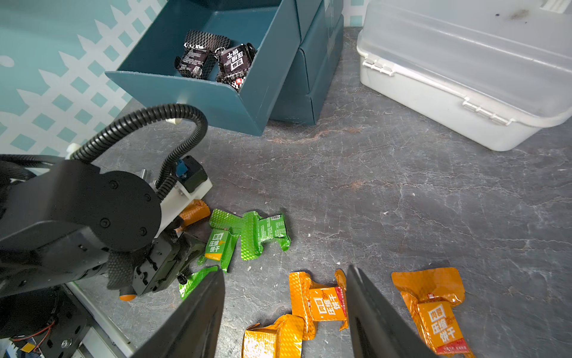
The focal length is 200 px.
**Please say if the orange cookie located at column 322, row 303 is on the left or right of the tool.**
Right for the orange cookie located at column 322, row 303.

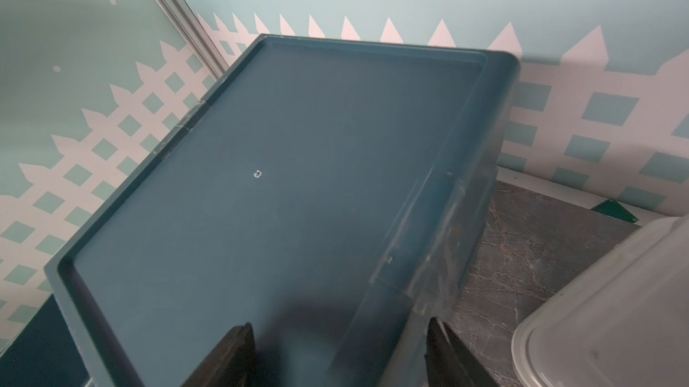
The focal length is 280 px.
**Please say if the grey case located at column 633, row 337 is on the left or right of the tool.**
Right for the grey case located at column 633, row 337.

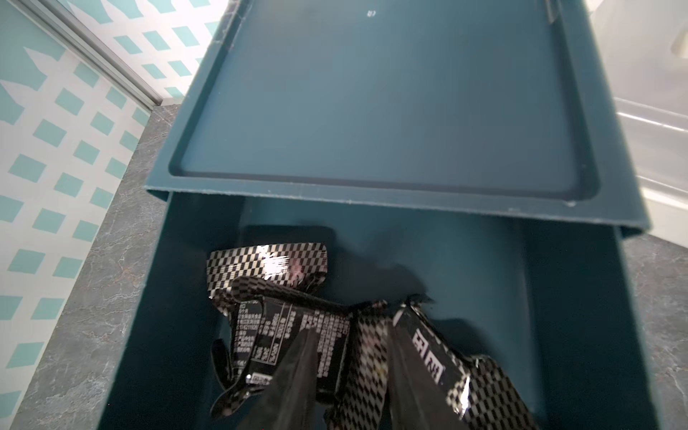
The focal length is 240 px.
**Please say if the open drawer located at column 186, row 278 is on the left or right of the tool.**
Left for the open drawer located at column 186, row 278.

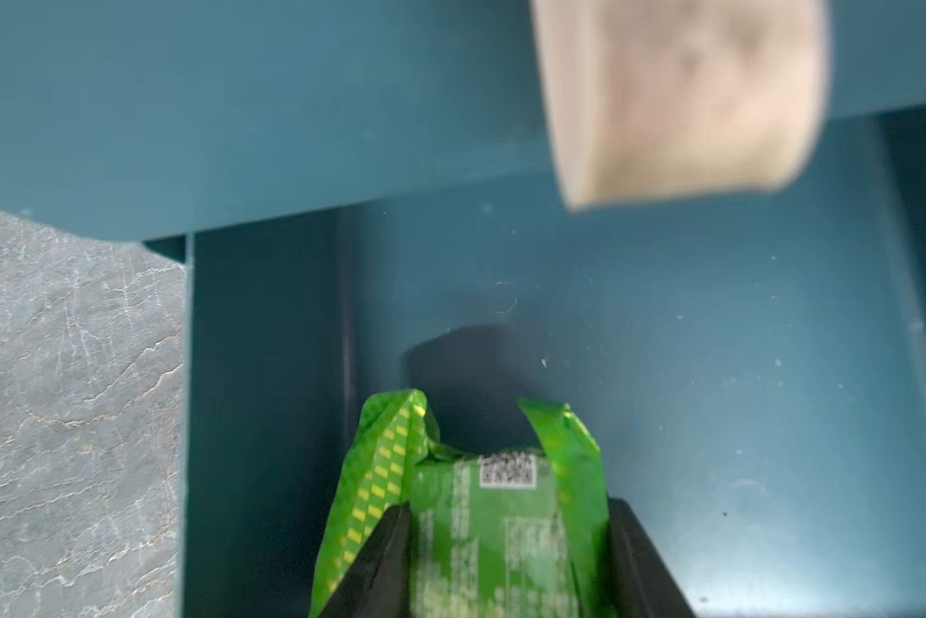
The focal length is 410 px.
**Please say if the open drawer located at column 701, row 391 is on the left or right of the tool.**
Right for the open drawer located at column 701, row 391.

